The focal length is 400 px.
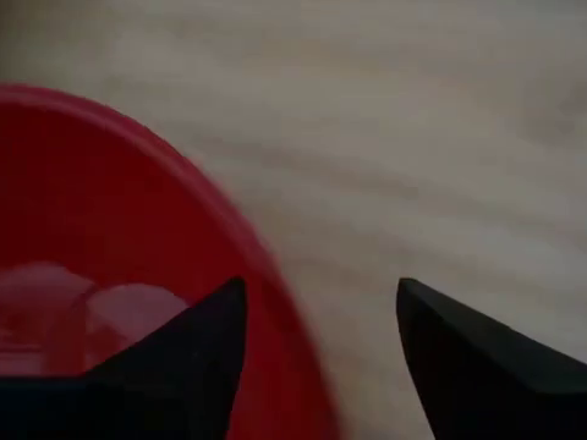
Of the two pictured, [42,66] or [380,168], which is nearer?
[380,168]

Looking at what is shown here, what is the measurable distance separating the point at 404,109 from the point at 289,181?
0.235ft

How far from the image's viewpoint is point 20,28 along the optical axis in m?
0.276

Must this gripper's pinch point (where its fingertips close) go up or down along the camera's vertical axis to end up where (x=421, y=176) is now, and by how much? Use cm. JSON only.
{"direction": "up", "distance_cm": 4.1}

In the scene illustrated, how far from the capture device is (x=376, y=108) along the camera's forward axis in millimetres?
213

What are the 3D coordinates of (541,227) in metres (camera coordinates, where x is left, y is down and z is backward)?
(-0.117, 0.004, -0.189)

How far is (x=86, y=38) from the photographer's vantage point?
0.263 metres

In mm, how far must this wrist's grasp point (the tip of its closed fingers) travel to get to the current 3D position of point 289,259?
106

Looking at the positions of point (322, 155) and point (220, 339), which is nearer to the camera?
point (220, 339)

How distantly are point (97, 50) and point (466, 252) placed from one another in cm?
25.8

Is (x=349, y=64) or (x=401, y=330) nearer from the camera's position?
(x=401, y=330)

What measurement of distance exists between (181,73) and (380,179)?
0.138 metres

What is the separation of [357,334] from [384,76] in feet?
0.448

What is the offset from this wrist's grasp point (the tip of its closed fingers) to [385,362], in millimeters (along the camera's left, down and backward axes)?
(-38, 52, -88)

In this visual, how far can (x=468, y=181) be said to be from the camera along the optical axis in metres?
0.198

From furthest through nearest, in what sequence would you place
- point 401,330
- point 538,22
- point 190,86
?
point 190,86
point 538,22
point 401,330

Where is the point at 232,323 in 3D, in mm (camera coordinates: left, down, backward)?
(12, 21, -79)

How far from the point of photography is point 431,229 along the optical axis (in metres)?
0.200

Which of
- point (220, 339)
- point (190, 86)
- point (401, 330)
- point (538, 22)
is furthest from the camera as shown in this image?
point (190, 86)

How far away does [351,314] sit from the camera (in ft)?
0.670

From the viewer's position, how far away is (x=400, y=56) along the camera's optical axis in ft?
0.700

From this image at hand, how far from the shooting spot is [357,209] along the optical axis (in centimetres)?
20.9

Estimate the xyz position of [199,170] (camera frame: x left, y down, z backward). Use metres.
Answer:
(0.055, -0.029, -0.232)

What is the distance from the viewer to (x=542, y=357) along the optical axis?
0.064m

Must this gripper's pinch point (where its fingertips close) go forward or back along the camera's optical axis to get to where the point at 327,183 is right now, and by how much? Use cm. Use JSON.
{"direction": "forward", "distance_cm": 10.5}

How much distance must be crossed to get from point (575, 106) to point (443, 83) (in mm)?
62

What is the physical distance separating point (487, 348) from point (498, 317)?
0.460 feet
